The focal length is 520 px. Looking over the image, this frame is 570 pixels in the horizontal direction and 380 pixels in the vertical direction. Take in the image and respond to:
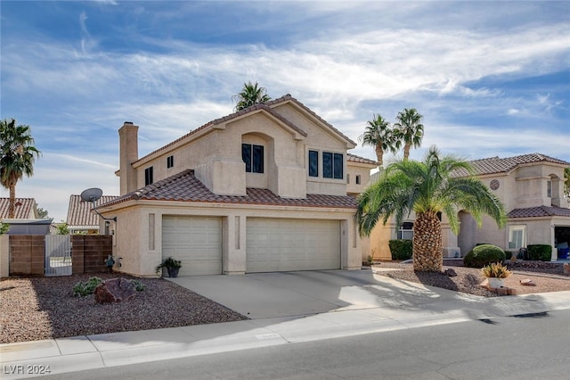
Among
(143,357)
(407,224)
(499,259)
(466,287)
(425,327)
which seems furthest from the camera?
(407,224)

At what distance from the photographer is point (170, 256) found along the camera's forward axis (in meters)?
19.1

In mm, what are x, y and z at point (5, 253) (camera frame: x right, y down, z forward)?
(-10697, 2440, 19859)

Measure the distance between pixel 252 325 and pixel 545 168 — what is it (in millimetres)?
29246

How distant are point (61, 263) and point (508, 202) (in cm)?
2763

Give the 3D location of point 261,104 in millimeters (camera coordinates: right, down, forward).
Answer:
(-999, -3600, 21938)

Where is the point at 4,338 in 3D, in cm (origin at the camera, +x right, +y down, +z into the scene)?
(-542, 287, 1003)

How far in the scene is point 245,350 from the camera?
981 centimetres

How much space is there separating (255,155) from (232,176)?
2.09 metres

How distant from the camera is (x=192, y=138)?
22781mm

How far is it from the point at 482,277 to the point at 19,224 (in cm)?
1932

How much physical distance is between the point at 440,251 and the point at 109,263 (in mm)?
13559

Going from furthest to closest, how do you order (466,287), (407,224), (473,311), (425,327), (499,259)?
(407,224) → (499,259) → (466,287) → (473,311) → (425,327)

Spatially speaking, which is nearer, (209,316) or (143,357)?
(143,357)

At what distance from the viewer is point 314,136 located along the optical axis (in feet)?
80.4

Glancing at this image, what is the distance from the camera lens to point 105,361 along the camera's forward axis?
8.82m

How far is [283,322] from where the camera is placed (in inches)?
484

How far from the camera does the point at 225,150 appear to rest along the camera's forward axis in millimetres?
21109

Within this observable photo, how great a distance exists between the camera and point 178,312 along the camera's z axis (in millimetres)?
12664

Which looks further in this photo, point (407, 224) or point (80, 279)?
point (407, 224)

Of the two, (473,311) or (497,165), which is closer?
(473,311)

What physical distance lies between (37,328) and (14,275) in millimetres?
10521

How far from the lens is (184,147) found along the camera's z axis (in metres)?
23.9
